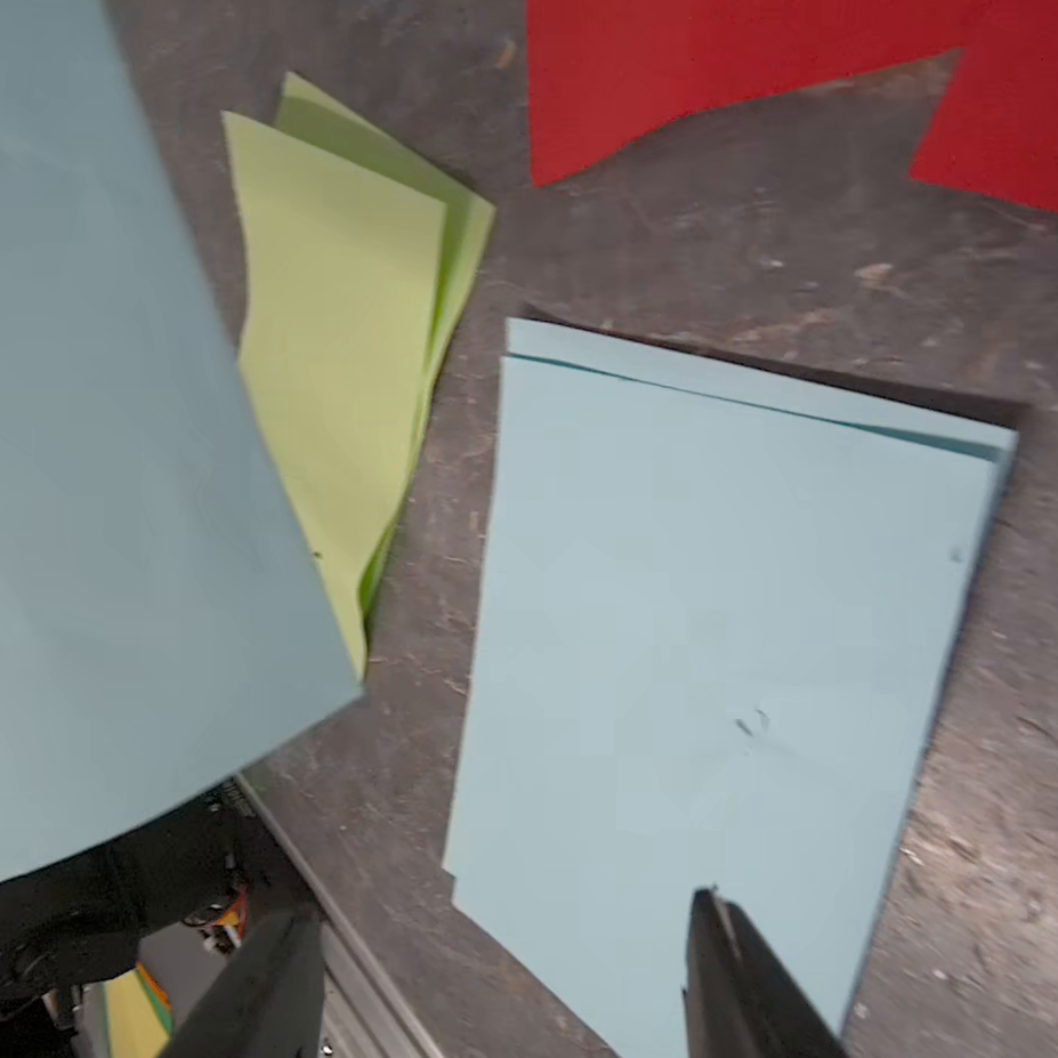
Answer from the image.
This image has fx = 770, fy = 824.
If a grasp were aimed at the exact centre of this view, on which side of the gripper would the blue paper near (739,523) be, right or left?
right

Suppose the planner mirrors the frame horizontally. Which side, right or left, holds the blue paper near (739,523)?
left

